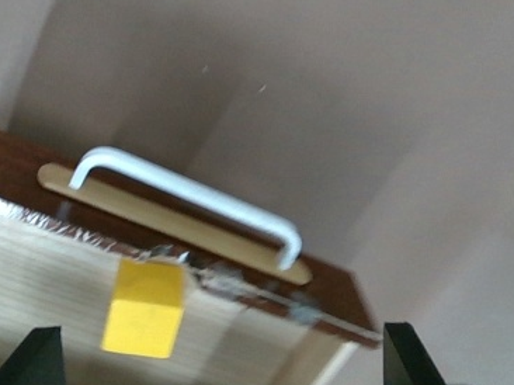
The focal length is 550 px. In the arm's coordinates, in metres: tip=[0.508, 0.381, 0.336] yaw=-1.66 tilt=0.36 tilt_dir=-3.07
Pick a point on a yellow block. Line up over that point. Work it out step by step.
Yellow block: at (149, 290)
Spot straight below the gripper: (219, 28)
Offset right in the picture ≈ -0.056 m
Offset up in the picture ≈ -0.143 m
Picture right, in the arm's axes = (cos(yaw), sin(yaw)) = (cos(-1.66), sin(-1.66)) = (-0.089, -0.996)
Picture up, in the arm's axes = (-sin(yaw), cos(yaw)) = (0.996, -0.089)
Move = offset right × picture right + offset up × picture up = -0.056 × (-0.089, -0.996) + (-0.143) × (0.996, -0.089) = (-0.137, 0.069) m
Goal = tip + move = (0.508, 0.381) + (-0.137, 0.069) = (0.371, 0.450) m
Length of the move = √((-0.137)² + 0.069²) = 0.153 m
Already lined up (within 0.02 m)? 0.153 ≥ 0.02, so no
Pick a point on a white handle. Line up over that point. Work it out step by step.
White handle: at (121, 162)
Spot straight below the gripper: (219, 28)
Offset right in the picture ≈ -0.064 m
Offset up in the picture ≈ -0.043 m
Picture right, in the arm's axes = (cos(yaw), sin(yaw)) = (cos(-1.66), sin(-1.66)) = (-0.089, -0.996)
Picture up, in the arm's axes = (-sin(yaw), cos(yaw)) = (0.996, -0.089)
Move = offset right × picture right + offset up × picture up = -0.064 × (-0.089, -0.996) + (-0.043) × (0.996, -0.089) = (-0.037, 0.068) m
Goal = tip + move = (0.508, 0.381) + (-0.037, 0.068) = (0.471, 0.449) m
Length of the move = √((-0.037)² + 0.068²) = 0.077 m
Already lined up (within 0.02 m)? 0.077 ≥ 0.02, so no
